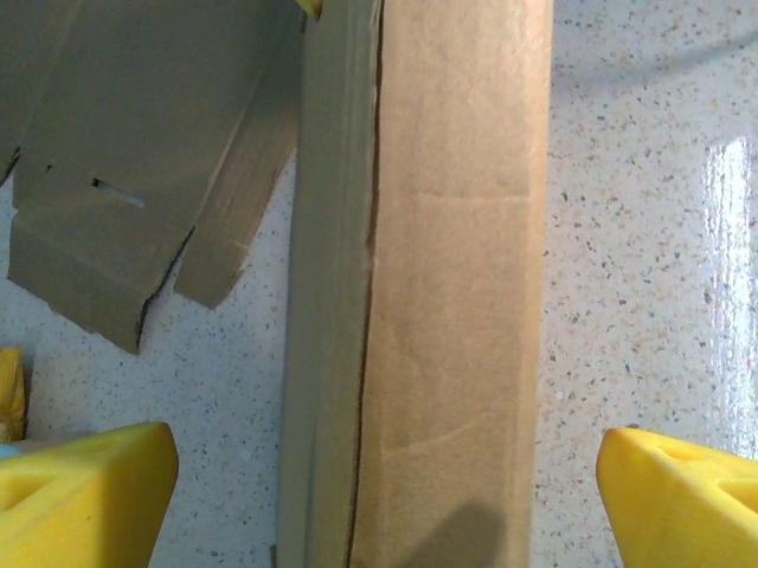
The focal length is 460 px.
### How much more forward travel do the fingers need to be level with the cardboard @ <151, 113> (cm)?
31.6cm

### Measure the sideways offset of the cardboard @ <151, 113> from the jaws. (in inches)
7.5in left

